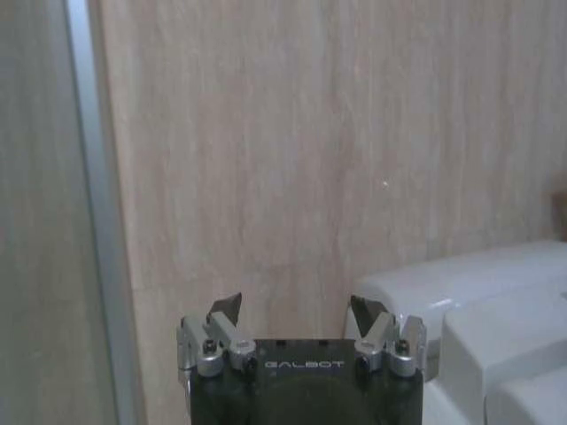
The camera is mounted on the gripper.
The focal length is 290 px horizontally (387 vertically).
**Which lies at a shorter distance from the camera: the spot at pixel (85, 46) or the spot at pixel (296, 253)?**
The spot at pixel (85, 46)

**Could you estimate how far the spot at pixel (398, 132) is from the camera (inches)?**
Around 22 in

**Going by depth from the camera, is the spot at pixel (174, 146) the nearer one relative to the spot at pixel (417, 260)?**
Yes

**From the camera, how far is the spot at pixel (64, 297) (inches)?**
Around 16 in

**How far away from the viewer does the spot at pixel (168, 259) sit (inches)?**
Around 19 in

